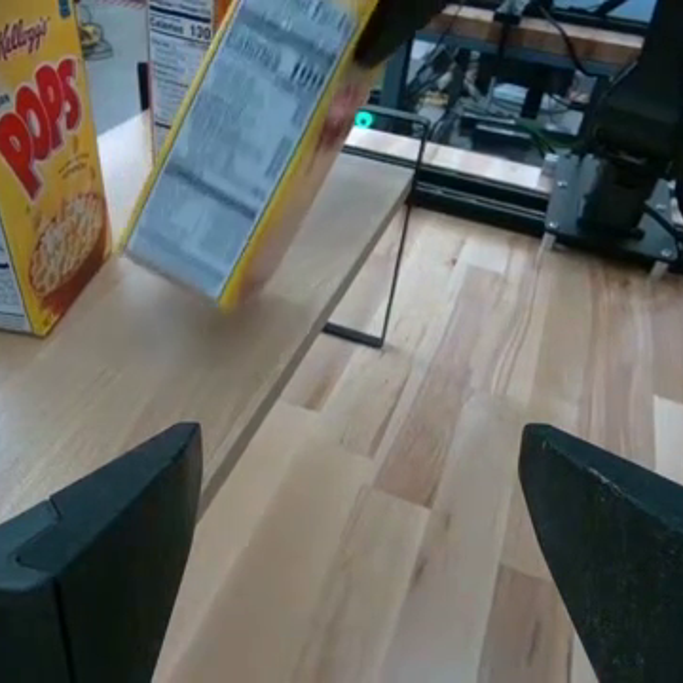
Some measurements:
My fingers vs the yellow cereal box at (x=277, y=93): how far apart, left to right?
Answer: 0.021 meters left.
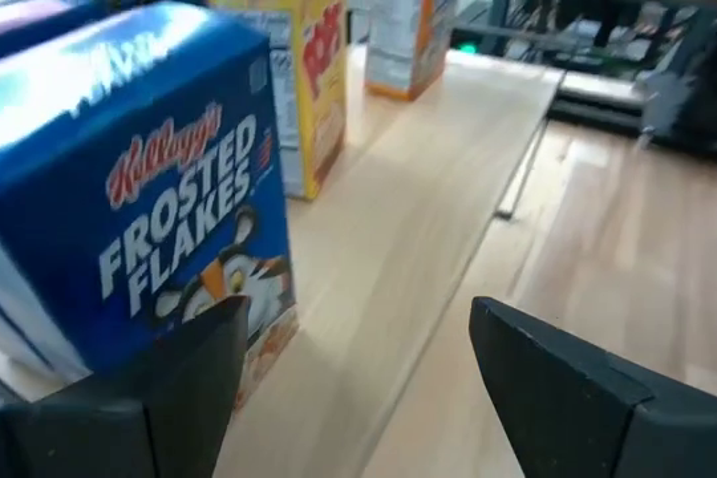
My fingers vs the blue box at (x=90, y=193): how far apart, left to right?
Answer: 0.051 meters left.
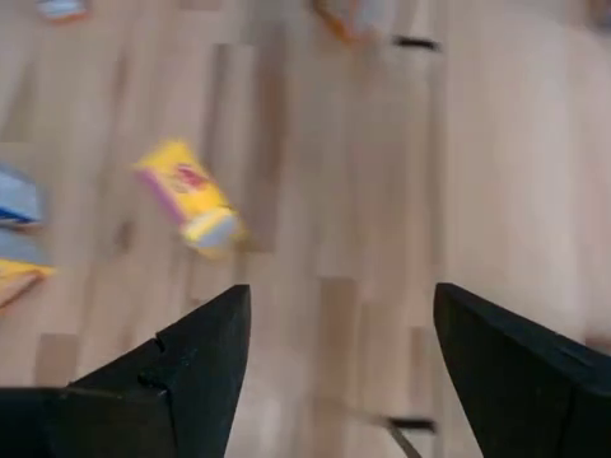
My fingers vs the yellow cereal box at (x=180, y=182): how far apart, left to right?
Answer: 0.102 meters left.
